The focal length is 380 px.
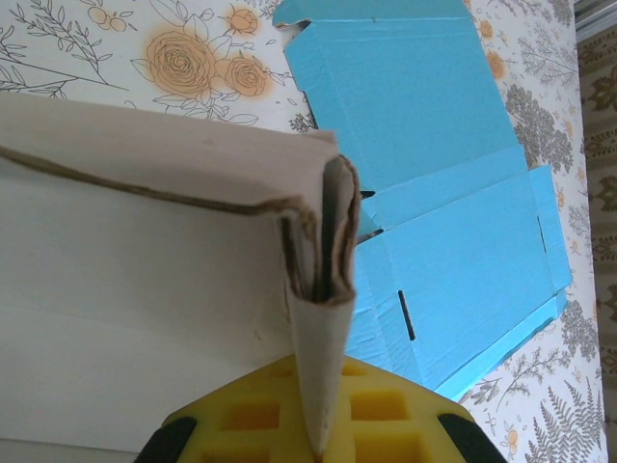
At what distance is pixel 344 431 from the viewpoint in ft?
0.195

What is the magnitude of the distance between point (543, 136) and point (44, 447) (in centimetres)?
50.1

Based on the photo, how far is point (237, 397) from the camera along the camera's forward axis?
71 mm

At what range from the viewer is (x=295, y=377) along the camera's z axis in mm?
79

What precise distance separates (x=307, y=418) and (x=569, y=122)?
0.530m

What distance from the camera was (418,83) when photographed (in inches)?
12.14

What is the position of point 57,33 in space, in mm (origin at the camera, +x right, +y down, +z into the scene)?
(-134, -105, 197)

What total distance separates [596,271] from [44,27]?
613mm

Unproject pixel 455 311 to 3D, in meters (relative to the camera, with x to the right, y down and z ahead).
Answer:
(0.115, 0.064, 0.299)

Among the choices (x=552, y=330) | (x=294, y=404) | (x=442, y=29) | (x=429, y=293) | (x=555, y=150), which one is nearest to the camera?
(x=294, y=404)

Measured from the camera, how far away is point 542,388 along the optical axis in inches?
14.32

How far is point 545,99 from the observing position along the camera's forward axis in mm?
434

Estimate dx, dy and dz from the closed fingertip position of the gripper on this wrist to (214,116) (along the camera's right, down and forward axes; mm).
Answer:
(-61, -107, 141)

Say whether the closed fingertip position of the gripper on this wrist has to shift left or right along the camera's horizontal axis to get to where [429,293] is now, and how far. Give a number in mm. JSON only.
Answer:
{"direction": "right", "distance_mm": 89}

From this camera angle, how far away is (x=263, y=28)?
25.9cm

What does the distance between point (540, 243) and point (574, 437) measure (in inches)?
8.00

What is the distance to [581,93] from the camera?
1.747ft

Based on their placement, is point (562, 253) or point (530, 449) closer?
point (530, 449)

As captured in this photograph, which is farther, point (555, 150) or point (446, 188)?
point (555, 150)

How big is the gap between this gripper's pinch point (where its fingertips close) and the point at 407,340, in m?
0.196

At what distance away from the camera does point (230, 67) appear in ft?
0.799

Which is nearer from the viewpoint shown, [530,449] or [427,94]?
[427,94]

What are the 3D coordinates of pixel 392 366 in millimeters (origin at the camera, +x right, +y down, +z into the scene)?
(56, 93, 260)

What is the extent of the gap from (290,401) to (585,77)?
0.655 meters

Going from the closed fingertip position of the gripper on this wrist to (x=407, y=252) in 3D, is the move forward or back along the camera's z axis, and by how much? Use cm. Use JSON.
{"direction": "forward", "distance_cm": 18.2}

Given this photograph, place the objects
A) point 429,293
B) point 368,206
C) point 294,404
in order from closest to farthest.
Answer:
point 294,404 < point 368,206 < point 429,293

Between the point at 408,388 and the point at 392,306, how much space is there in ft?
0.651
